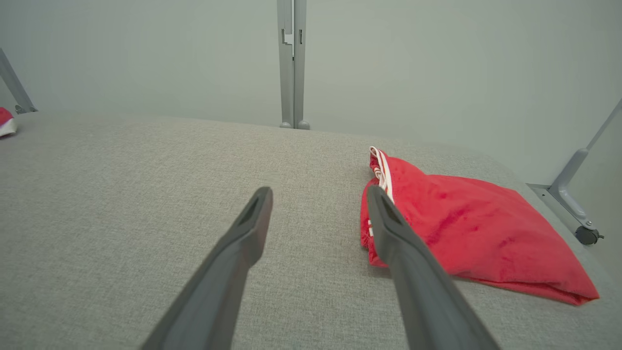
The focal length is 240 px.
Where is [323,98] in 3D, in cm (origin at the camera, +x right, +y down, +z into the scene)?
(3.8, -22.7, 72.8)

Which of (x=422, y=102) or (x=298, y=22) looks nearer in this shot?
(x=298, y=22)

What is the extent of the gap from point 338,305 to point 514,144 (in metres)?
0.872

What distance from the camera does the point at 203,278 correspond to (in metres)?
0.061

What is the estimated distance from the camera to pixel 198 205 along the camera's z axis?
25.7cm

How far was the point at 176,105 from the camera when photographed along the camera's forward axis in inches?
30.16

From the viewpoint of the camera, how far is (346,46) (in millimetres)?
640

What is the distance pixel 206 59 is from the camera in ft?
2.223

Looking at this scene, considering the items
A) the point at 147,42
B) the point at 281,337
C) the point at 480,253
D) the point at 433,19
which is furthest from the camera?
the point at 147,42

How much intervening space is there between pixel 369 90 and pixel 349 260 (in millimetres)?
597

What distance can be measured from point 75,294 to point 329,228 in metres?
0.219

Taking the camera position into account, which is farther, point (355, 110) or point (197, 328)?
point (355, 110)

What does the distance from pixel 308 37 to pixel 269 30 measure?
105 mm

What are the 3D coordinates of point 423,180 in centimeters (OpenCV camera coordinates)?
(12.7, 0.8, 26.8)

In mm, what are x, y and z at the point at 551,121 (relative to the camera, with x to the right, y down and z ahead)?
(730, -156, 698)

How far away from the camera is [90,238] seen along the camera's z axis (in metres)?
0.218

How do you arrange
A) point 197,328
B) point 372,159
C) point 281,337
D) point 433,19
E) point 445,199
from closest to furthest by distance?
point 197,328
point 281,337
point 445,199
point 372,159
point 433,19

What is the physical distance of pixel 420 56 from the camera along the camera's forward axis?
0.636 metres

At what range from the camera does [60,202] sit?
25.3 centimetres

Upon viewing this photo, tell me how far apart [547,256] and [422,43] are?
59.2 cm

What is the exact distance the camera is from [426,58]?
25.13 inches

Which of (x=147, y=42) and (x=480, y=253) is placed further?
(x=147, y=42)

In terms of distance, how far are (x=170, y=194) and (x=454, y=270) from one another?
29.3cm
